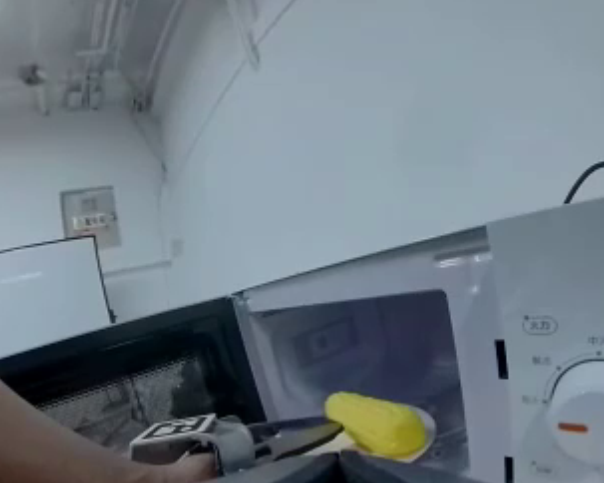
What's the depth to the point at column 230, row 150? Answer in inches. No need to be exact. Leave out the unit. 60
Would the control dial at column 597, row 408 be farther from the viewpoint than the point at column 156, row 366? No
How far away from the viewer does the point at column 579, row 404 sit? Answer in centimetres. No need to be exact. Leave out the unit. 7
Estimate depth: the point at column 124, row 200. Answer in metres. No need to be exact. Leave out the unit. 2.35
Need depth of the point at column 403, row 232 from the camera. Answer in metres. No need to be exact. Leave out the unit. 0.78
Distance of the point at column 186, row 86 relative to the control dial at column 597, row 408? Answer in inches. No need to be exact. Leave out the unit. 93
